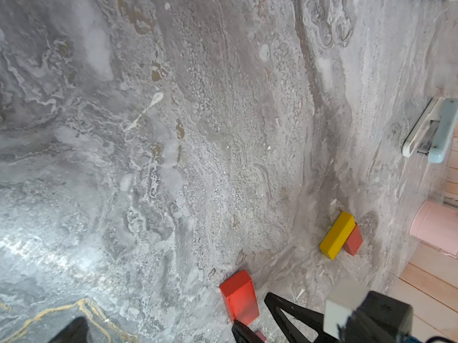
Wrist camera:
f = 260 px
(1) The yellow block near (343,226): how far in front of the fingers, along the direction the hand points?
A. 4.2 centimetres
B. 12.4 centimetres
C. 7.2 centimetres
D. 21.3 centimetres
Solution: D. 21.3 centimetres
(2) Q: lateral offset of the yellow block near (343,226) from the end effector's fingertips.
A. 16.5 centimetres left
B. 16.5 centimetres right
Solution: B. 16.5 centimetres right
